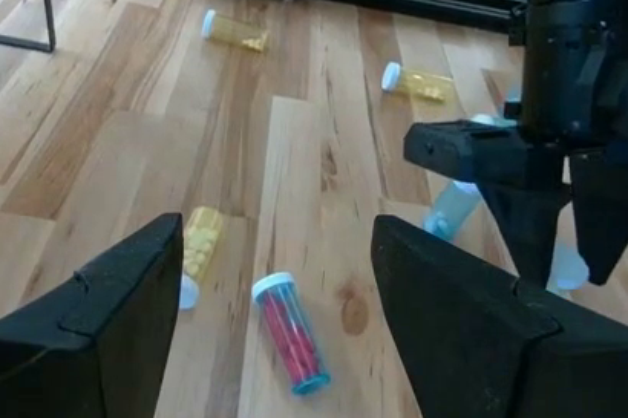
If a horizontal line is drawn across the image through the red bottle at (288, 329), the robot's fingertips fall above it.
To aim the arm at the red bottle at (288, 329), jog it 1.5 centimeters right and 13.0 centimeters down.
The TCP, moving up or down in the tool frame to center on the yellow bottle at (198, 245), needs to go 11.1 centimeters down.
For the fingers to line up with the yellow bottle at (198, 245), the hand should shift 3.9 centimeters left.
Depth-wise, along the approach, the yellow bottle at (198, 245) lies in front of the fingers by 18.5 centimeters.
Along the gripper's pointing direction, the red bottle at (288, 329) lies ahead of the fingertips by 12.7 centimeters.
